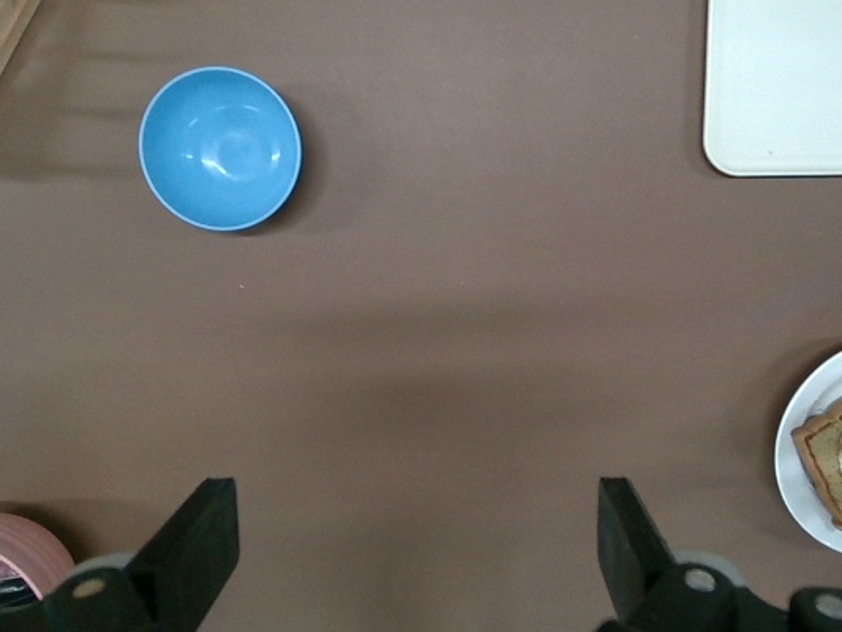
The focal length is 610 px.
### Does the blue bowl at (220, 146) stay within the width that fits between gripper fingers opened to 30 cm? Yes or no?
yes

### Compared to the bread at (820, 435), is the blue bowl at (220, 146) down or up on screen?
up

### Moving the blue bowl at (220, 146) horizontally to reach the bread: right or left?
right

